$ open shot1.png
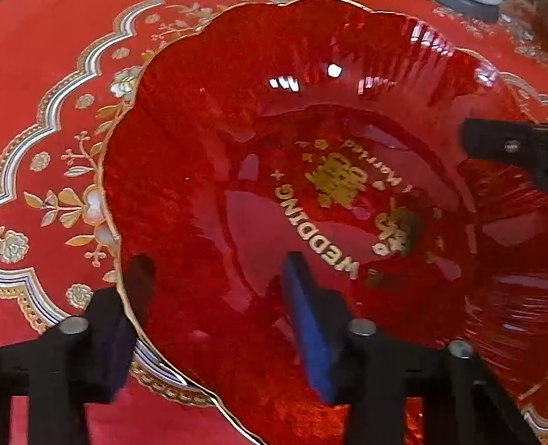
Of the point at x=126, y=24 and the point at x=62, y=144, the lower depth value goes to the point at x=62, y=144.
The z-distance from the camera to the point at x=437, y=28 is 25 cm.
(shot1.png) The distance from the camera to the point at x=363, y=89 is 17 cm.
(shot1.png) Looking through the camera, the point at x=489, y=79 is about 15 cm away.
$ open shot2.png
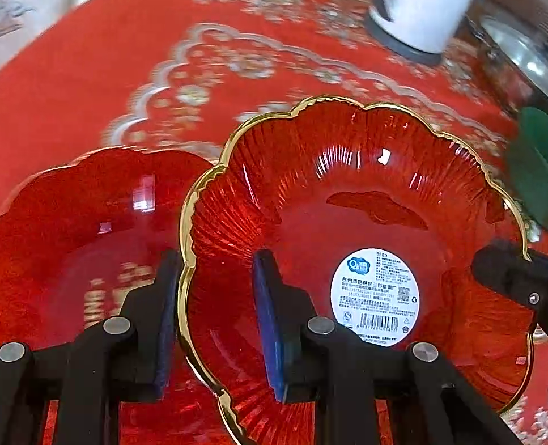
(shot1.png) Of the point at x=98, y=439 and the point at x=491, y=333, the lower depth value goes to the point at x=98, y=439.
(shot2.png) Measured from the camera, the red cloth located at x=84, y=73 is 28 cm away.
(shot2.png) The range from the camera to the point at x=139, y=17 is 35 cm.
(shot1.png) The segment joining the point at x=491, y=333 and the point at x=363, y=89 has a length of 14 cm.
